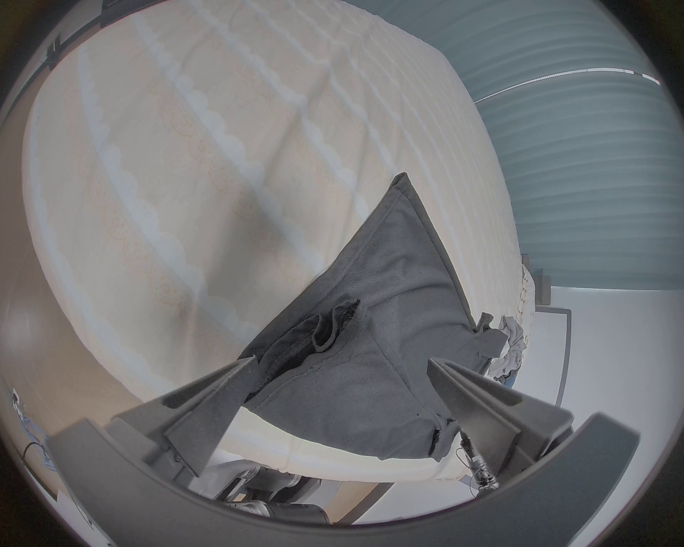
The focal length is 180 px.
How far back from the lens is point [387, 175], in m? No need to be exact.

Depth: 0.20 m.

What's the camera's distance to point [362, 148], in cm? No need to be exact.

Roughly 18 cm.

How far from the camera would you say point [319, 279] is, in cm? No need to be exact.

Roughly 15 cm from the viewpoint.

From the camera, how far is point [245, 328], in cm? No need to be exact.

Its depth is about 12 cm.

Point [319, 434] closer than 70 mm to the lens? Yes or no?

no

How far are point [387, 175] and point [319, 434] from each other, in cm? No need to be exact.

Around 30 cm.

